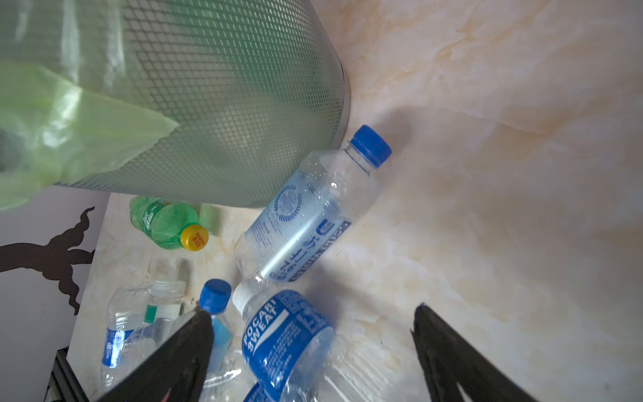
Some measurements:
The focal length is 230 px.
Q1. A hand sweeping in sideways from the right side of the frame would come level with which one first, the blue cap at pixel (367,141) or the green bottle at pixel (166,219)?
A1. the blue cap

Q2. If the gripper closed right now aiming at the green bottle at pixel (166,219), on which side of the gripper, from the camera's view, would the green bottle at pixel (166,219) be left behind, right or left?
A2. left

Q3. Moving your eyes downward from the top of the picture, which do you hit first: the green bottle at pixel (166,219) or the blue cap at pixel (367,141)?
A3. the blue cap

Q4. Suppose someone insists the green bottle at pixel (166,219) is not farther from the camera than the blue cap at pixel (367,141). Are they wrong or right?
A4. wrong

